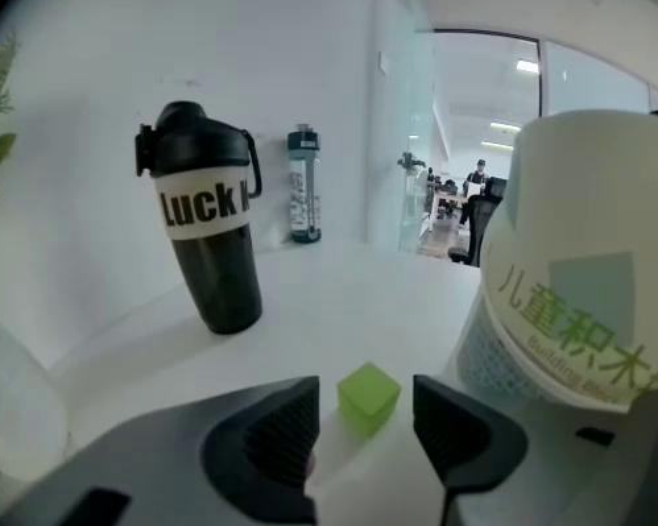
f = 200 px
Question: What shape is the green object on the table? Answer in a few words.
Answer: A cube.

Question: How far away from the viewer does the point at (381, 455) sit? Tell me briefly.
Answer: 8.7 cm or so.

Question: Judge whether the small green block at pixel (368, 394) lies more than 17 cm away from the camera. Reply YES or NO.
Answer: NO

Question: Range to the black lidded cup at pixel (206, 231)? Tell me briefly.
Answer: About 15.1 cm from the camera.

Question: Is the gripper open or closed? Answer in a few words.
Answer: It is open.

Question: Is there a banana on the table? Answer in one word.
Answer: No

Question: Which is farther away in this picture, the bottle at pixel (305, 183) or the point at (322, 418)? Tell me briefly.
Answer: The bottle at pixel (305, 183), it's more distant.

